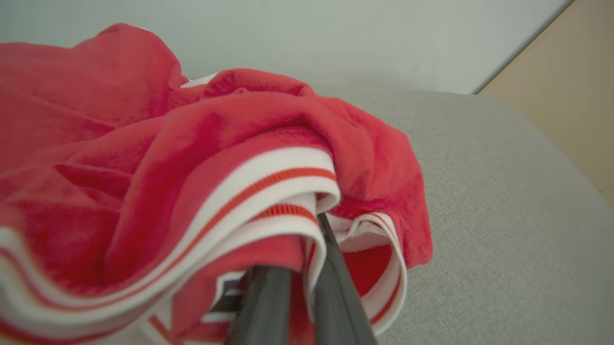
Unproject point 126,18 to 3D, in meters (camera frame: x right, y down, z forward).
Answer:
(-0.268, -0.265, 0.338)

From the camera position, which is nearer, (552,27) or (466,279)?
(466,279)

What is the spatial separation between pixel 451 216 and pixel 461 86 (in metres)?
0.767

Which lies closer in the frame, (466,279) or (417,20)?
(466,279)

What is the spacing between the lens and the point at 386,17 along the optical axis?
47.4cm

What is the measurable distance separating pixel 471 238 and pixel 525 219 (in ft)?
0.314

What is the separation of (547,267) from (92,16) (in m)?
0.642

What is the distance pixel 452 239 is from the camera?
0.644 ft

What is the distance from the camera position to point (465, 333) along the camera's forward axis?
0.153 m

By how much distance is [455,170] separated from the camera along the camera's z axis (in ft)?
0.830

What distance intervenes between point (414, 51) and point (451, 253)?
0.578m

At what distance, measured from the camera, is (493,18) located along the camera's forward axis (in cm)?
55.0

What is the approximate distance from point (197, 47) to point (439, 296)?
505 millimetres

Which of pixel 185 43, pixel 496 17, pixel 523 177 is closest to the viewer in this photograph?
pixel 523 177

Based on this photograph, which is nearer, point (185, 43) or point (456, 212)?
point (456, 212)

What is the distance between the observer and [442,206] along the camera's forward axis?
0.708ft

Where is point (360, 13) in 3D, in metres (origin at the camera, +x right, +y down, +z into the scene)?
(0.113, -0.356, 0.451)

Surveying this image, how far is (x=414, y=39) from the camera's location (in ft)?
1.774

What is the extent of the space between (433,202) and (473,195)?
0.190 feet

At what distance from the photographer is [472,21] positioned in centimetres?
54.4

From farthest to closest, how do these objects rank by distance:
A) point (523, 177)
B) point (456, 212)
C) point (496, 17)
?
1. point (496, 17)
2. point (523, 177)
3. point (456, 212)

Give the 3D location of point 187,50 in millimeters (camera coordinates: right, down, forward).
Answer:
(-207, -253, 408)

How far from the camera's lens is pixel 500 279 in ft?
0.610
